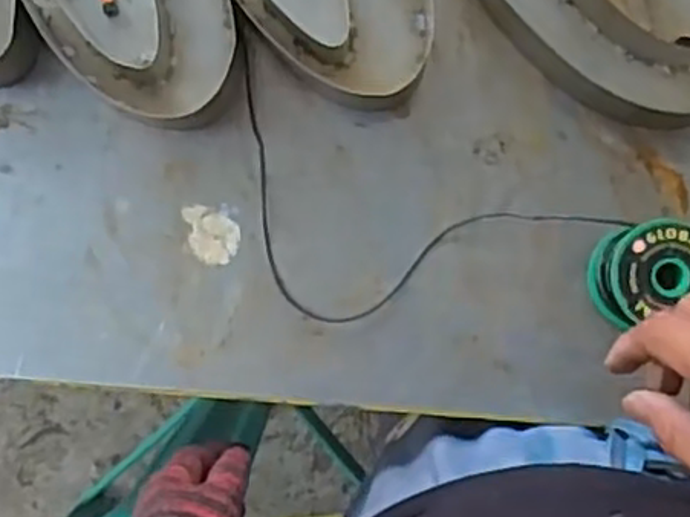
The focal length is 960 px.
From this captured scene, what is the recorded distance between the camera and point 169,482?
2.080 ft

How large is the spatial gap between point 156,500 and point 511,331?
256 mm

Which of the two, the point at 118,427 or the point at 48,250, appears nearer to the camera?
the point at 48,250

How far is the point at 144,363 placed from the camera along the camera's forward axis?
2.225 feet

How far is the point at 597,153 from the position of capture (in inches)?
26.62

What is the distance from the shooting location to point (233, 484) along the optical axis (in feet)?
2.08

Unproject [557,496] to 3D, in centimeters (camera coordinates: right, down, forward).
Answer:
(9.9, 11.0, 46.1)

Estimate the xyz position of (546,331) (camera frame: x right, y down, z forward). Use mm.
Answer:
(137, 48, 665)

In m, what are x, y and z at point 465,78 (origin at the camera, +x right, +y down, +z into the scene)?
(0.086, -0.129, 0.678)

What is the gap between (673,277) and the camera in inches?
23.90

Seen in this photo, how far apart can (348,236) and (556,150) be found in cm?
15.8

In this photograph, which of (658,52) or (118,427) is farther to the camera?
(118,427)

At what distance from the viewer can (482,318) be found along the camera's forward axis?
66.1 cm

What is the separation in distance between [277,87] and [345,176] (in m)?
0.08

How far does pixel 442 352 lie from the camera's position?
662mm

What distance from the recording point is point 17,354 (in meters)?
0.68

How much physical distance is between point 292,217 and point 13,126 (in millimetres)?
213

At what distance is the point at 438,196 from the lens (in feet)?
2.22

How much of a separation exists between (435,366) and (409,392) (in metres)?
0.03

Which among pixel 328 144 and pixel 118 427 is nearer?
pixel 328 144

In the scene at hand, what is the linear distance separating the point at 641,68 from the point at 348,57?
0.21 meters
